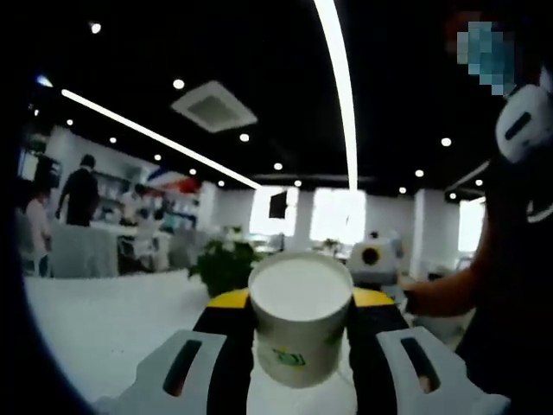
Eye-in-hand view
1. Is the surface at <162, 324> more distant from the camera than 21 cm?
yes
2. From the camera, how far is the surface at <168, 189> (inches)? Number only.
181.5
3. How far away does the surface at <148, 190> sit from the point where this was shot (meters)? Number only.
3.910
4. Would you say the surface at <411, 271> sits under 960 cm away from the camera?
yes
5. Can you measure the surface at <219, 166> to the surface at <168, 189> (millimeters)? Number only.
1954
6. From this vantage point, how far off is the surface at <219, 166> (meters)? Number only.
4.398
